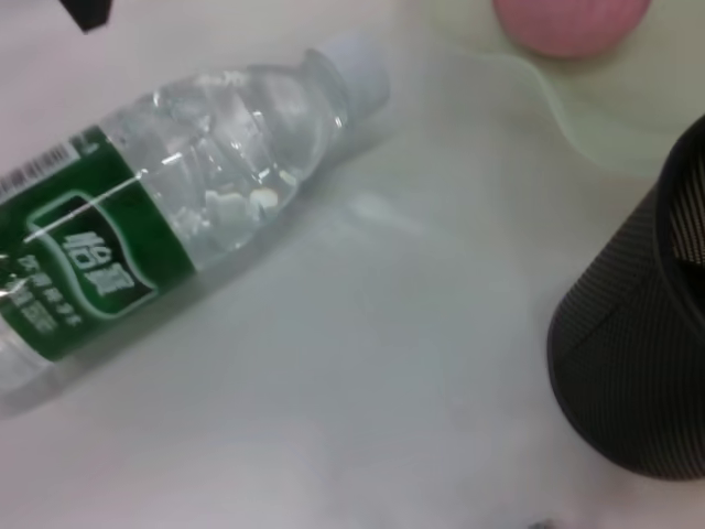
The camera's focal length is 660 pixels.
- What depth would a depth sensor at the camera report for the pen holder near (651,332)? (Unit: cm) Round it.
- 16 cm
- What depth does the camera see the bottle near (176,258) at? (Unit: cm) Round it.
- 22 cm
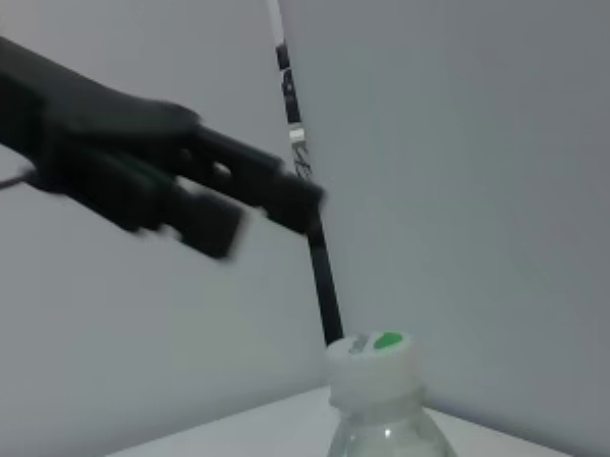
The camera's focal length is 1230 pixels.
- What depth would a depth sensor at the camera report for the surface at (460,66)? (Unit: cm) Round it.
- 80 cm
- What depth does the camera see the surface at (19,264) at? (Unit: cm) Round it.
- 92 cm
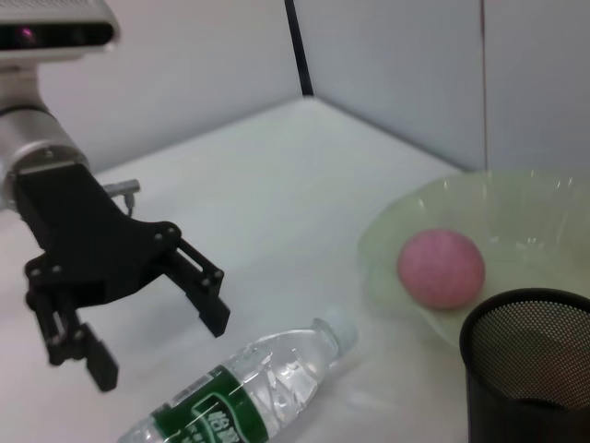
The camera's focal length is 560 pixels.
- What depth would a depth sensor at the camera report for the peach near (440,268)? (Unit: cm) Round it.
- 42 cm
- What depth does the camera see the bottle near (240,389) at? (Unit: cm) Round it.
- 36 cm
